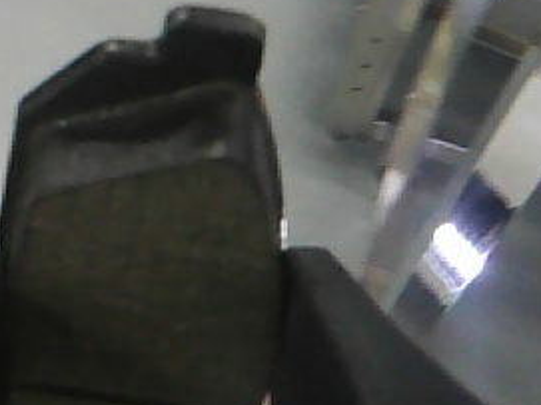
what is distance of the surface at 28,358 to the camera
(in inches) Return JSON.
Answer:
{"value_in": 4.8}
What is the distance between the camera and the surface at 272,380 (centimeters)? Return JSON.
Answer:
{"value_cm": 12.8}
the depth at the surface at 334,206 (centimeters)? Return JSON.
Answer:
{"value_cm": 137.0}
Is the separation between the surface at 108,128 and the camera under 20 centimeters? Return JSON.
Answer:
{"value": true}
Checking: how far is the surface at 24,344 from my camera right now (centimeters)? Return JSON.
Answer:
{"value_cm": 12.0}
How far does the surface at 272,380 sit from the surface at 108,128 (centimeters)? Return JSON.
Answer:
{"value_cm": 3.8}
